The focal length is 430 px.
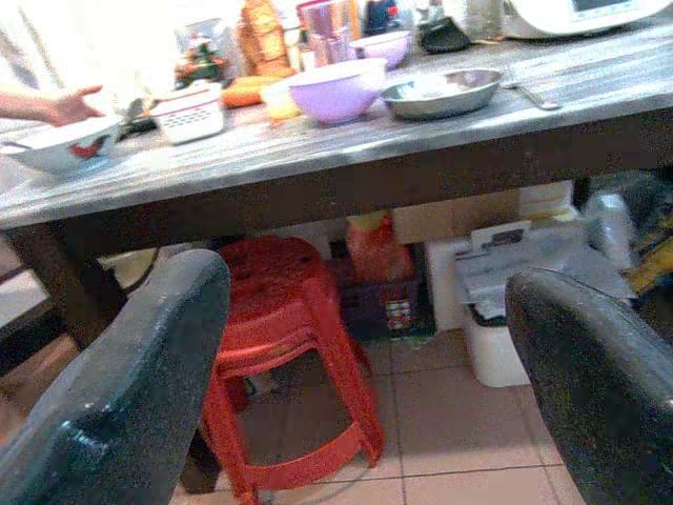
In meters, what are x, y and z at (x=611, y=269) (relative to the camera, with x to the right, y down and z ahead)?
(0.570, 0.036, 0.893)

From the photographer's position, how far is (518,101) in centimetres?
50.2

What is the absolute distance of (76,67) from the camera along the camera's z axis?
1.029m

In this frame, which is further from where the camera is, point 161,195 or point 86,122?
point 86,122

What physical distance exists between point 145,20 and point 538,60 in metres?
0.916

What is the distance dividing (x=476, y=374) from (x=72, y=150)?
938mm

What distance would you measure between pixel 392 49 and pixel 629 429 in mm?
910

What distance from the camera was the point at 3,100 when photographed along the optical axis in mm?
680

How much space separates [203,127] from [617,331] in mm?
689

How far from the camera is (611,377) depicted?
0.065 metres

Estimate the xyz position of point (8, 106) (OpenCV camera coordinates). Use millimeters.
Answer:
(-536, -236, 687)

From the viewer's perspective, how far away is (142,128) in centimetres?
83.8

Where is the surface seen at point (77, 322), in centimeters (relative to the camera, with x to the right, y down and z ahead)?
(-41.7, 11.0, 67.3)

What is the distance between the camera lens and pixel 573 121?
44.5 cm

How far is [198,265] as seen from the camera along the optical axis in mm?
86

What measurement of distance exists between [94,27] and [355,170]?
899mm

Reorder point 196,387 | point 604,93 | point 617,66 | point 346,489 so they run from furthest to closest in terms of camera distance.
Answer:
point 346,489 → point 617,66 → point 604,93 → point 196,387

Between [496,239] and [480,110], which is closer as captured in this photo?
[480,110]

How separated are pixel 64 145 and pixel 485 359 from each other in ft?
2.933

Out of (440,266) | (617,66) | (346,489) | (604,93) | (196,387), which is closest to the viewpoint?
(196,387)

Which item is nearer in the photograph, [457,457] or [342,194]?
[342,194]

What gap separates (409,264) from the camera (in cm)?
113.7

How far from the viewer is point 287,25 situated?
0.942 meters
